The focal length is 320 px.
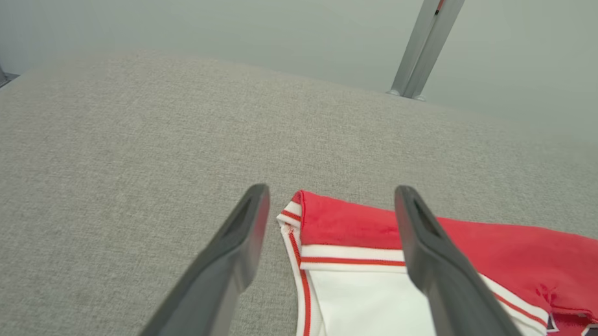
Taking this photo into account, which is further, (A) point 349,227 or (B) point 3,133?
(B) point 3,133

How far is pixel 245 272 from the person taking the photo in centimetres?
8.1

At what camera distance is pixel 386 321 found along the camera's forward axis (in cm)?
18.6

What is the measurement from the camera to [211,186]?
25.7cm

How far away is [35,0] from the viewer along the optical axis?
0.719 metres

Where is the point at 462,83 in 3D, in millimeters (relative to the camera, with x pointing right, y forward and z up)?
(388, 721, 202)

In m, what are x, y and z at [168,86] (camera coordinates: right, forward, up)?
(-0.143, 0.362, 0.091)

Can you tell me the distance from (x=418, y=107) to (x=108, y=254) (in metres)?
0.389

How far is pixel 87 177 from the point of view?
250 millimetres

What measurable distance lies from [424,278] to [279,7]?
2.284ft

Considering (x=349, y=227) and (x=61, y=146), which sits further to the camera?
(x=61, y=146)

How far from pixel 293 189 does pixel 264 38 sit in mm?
547

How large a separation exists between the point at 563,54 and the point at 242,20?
70.9 centimetres

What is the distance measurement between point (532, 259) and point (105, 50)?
0.520 metres

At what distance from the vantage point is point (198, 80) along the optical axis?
382 mm

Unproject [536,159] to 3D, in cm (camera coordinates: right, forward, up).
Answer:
(29.5, 36.7, 1.1)

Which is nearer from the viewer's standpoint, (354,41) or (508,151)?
(508,151)

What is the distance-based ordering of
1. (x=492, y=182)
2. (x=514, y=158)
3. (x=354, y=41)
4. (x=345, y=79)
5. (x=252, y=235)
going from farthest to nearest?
(x=345, y=79) → (x=354, y=41) → (x=514, y=158) → (x=492, y=182) → (x=252, y=235)

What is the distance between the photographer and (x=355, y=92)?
437 millimetres

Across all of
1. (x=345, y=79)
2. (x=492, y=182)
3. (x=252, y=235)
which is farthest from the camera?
(x=345, y=79)

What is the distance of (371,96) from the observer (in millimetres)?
432

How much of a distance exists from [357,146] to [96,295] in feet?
0.800

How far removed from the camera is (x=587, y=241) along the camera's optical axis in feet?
0.756
